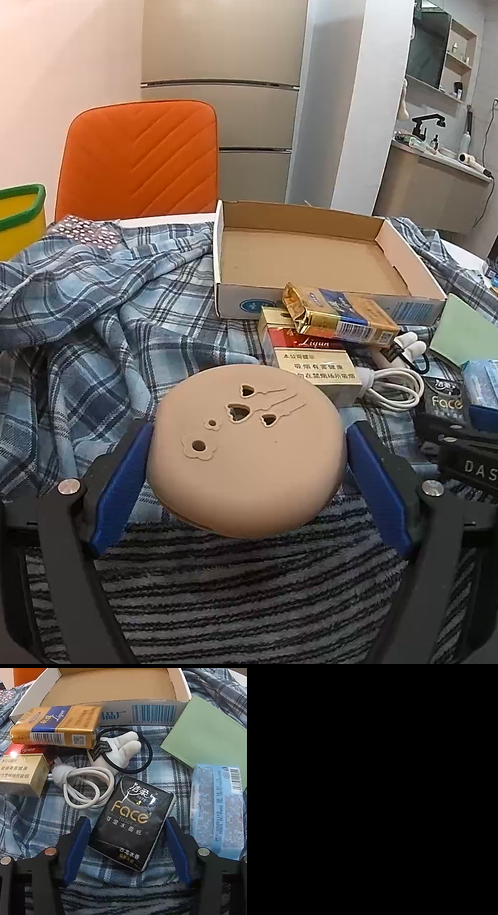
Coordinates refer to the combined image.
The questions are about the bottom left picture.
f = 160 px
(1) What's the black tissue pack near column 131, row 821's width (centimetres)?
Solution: It's about 4.5 cm across.
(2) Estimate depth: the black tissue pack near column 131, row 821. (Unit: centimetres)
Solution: Maybe 11.1 cm.
